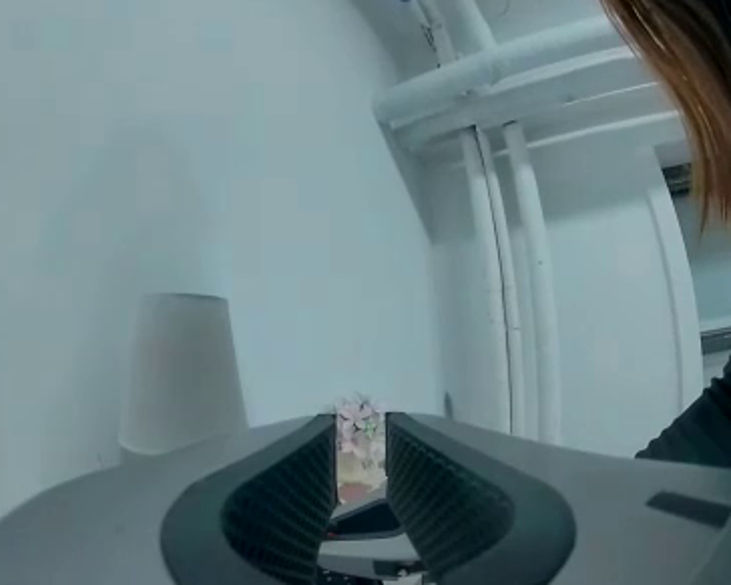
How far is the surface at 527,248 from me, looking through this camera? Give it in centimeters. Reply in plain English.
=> Along the camera's viewing axis, the surface at 527,248 is 108.5 cm out.
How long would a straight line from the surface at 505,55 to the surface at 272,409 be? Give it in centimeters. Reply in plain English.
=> The real-world distance between the surface at 505,55 and the surface at 272,409 is approximately 130.3 cm.
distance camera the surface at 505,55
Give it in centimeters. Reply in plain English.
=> The surface at 505,55 has a depth from the camera of 84.8 cm.
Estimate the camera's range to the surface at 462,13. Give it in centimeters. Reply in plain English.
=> The surface at 462,13 is at a depth of 96.0 cm.
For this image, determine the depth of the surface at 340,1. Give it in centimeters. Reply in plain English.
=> The range from the camera to the surface at 340,1 is 101.2 cm.
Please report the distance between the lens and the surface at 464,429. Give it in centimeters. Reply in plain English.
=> Measured from the camera, the surface at 464,429 is 9.6 cm away.
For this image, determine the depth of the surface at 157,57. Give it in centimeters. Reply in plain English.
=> The camera is separated from the surface at 157,57 by 40.0 cm.
